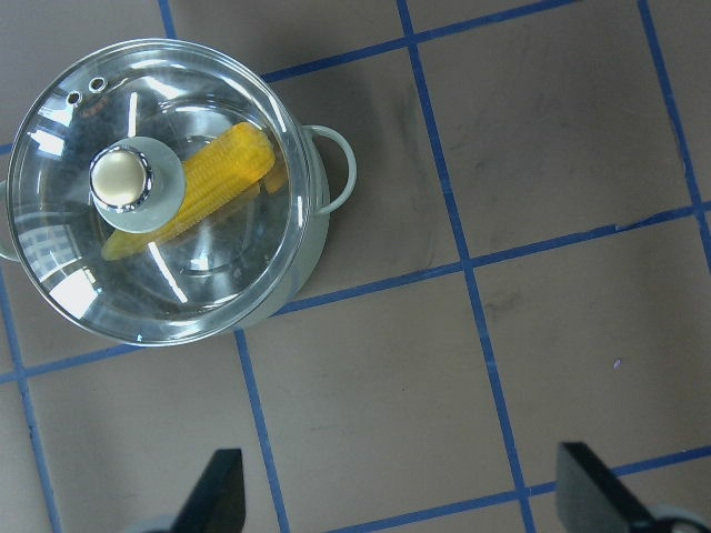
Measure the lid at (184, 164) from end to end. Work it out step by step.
Physical size ≈ 23.9 cm
Endpoints: (49, 300), (265, 84)
Size in the image = √((265 - 49)² + (300 - 84)²) = 305 px
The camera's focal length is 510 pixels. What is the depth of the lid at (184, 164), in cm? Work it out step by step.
Depth = focal length · physical size / size in the image = 510 · 23.9 / 305 = 40.0 cm
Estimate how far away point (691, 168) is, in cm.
50.6
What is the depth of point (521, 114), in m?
0.514
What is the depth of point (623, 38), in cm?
51.0
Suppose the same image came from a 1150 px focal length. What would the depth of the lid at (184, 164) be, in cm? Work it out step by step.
Depth = focal length · physical size / size in the image = 1150 · 23.9 / 305 = 90.1 cm
